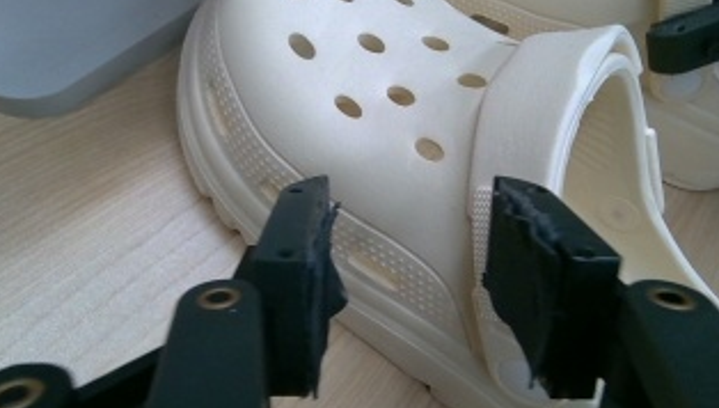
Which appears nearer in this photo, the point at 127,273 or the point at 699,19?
the point at 127,273

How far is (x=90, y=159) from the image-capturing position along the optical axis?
0.594ft

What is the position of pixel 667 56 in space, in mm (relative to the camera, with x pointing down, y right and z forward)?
(-60, 124, 199)

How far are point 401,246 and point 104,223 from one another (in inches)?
4.16

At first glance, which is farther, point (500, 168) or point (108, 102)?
point (108, 102)

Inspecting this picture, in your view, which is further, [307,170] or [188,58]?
[188,58]

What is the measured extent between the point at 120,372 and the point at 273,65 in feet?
0.340

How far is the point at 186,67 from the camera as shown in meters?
0.175

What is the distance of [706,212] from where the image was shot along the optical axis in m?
0.280

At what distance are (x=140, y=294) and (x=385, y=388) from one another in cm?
9.3

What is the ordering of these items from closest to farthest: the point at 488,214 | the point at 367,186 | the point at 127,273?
the point at 488,214 < the point at 367,186 < the point at 127,273

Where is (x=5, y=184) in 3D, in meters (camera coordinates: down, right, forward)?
(-0.007, -0.120, 0.168)

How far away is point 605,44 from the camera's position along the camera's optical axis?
5.35 inches

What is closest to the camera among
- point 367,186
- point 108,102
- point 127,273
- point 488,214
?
point 488,214

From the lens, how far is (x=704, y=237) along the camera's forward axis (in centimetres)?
27.0

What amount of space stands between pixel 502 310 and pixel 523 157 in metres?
0.035

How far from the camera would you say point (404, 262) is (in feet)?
0.480

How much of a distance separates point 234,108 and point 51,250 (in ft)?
0.259

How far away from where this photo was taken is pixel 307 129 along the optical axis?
0.146 metres

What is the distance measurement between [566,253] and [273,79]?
0.103 metres

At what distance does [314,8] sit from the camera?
15.9 centimetres

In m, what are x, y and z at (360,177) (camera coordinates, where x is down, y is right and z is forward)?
(-0.008, 0.000, 0.144)

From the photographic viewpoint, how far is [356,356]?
183 millimetres
